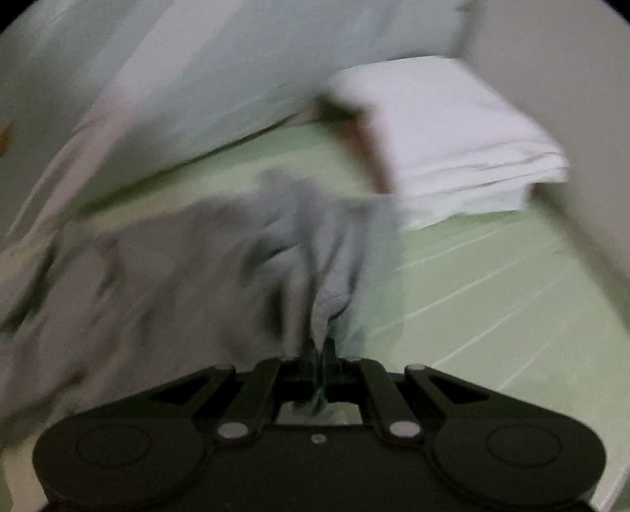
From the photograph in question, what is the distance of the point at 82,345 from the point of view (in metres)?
0.18

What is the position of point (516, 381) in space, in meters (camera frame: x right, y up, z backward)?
(0.158, -0.087, -0.187)

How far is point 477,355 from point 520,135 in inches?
10.77

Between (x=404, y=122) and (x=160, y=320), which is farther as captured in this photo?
(x=404, y=122)

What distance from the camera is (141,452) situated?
0.04 metres

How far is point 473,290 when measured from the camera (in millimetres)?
245

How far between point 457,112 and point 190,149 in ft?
1.12

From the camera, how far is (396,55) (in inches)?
14.75

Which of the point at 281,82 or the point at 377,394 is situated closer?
the point at 377,394

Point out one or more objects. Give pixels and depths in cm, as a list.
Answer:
- grey garment (189, 268): 22.1 cm

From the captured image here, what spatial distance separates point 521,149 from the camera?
0.26 m

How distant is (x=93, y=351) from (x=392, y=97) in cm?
39.8

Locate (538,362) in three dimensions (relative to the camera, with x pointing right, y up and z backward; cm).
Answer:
(18.9, -7.9, -19.5)

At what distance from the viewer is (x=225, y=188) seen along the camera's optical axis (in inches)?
13.23

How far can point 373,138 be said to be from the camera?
0.32 meters

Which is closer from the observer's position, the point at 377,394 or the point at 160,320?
the point at 377,394

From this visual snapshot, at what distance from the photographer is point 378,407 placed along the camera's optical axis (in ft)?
0.21

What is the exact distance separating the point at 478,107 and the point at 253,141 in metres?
0.33
